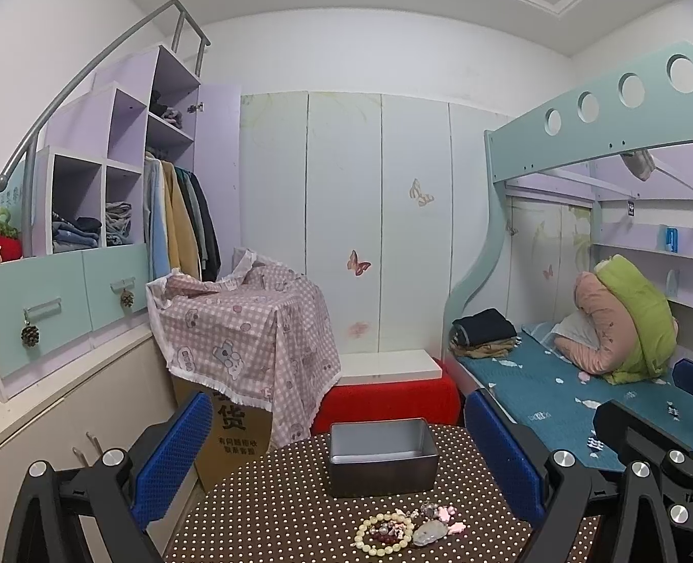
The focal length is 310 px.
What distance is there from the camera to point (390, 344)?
1.770 meters

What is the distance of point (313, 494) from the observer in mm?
358

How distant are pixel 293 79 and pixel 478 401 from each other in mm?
1908

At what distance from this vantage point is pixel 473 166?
5.417ft

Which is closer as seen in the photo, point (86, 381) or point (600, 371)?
point (86, 381)

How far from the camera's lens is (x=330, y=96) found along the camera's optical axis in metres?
1.559

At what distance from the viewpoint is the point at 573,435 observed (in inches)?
30.02

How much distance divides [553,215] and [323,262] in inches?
59.24

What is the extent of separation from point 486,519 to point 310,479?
10.04 inches

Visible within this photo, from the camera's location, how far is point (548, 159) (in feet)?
3.537

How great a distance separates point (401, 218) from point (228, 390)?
123.1 centimetres

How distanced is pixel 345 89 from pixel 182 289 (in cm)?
137.1

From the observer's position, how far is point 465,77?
5.192 ft

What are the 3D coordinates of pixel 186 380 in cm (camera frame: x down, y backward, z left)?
(34.1, -96.8, 56.2)

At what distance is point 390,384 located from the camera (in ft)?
4.724

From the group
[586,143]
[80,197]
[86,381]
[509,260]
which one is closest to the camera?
[86,381]

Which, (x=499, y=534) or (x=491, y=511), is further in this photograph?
(x=491, y=511)

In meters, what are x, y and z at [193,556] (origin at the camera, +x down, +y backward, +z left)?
(0.312, -0.224, 0.177)

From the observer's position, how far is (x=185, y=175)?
4.240 ft

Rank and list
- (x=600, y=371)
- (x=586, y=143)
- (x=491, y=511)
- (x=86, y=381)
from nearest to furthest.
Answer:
1. (x=491, y=511)
2. (x=86, y=381)
3. (x=586, y=143)
4. (x=600, y=371)

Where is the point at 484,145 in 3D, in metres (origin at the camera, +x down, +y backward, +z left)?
(-0.825, -1.637, -0.818)

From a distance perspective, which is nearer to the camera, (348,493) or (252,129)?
(348,493)

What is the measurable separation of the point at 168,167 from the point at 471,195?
5.124 feet
